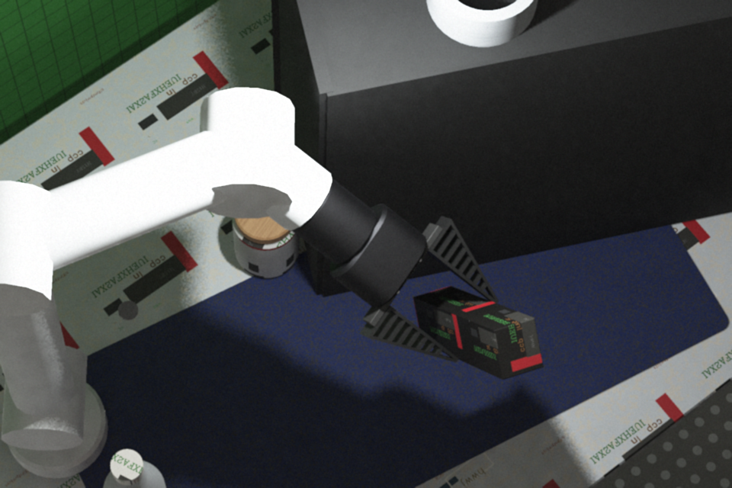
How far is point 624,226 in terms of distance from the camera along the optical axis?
88.85 inches

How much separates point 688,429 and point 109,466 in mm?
1058

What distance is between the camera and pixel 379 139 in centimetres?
188.4

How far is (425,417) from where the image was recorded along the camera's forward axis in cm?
220.1

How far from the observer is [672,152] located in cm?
208.3

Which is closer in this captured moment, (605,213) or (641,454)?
(605,213)

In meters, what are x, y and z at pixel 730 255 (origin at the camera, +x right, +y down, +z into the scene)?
(0.395, 0.013, 2.277)

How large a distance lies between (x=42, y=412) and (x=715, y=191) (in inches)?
29.21

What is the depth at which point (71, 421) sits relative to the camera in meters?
2.042

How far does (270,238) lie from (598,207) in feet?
1.122

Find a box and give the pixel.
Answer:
[480, 332]

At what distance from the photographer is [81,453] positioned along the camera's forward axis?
2.141 m

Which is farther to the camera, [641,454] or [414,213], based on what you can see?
[641,454]

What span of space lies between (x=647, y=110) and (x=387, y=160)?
0.251 meters

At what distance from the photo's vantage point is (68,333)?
222.6cm

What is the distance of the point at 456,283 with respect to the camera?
2.255m

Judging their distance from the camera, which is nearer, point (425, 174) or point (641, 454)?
point (425, 174)

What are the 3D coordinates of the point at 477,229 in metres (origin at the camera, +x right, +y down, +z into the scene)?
(0.115, -0.015, 2.159)
